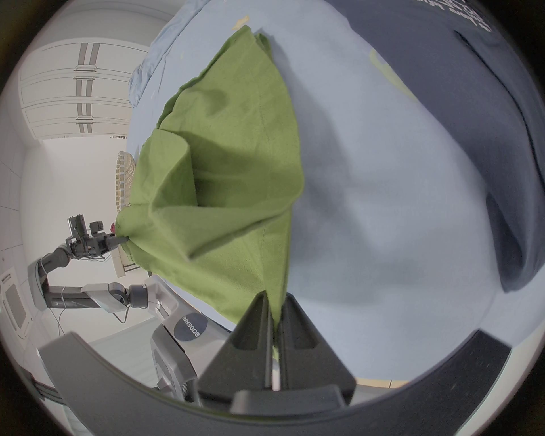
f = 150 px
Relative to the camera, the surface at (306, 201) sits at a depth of 9.1 cm.
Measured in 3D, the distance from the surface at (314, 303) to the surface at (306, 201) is 7.3 cm.
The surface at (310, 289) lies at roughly 9.6 cm from the camera.
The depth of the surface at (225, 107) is 10.4 cm.
